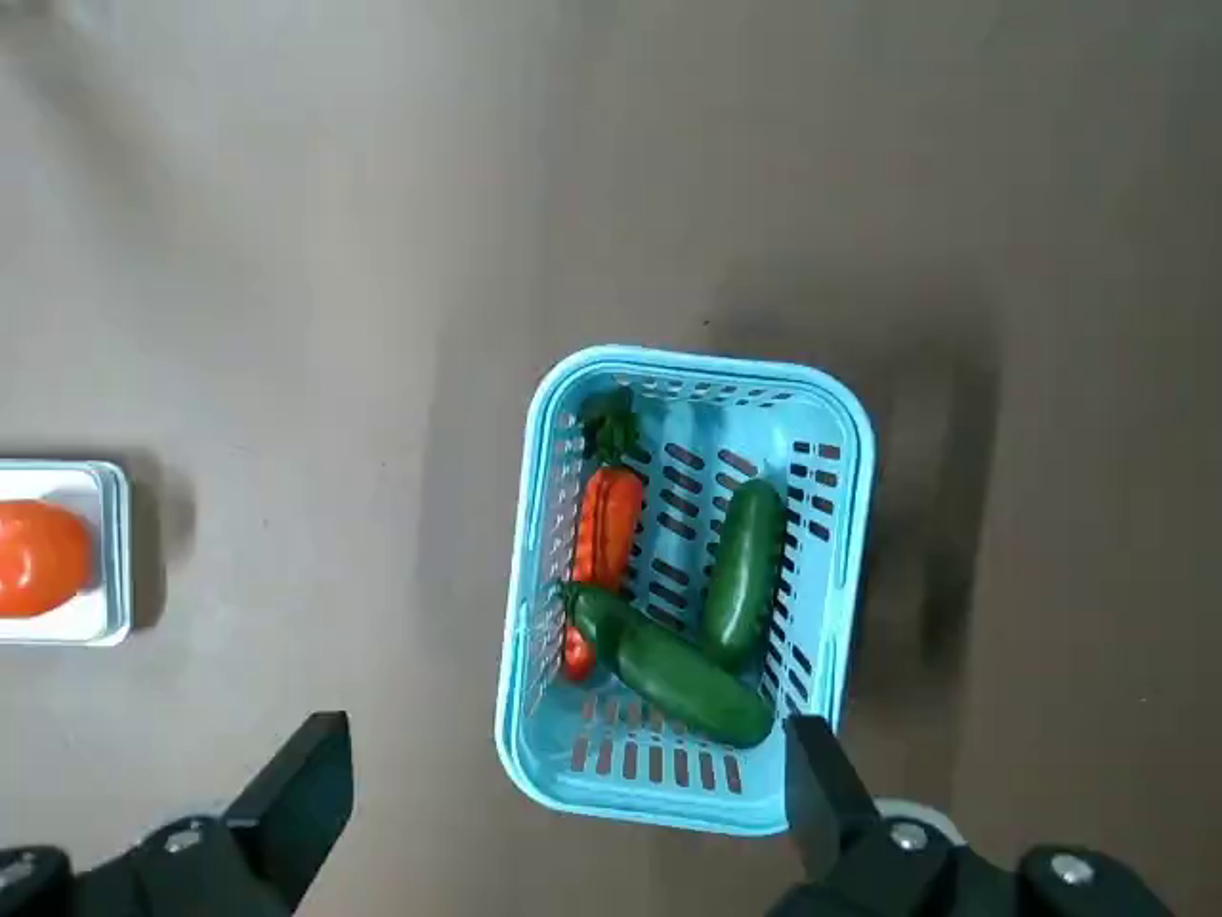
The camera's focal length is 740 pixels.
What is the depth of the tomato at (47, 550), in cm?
52.6
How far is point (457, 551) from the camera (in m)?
0.588
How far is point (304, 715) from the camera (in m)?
0.601
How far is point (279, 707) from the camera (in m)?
0.601
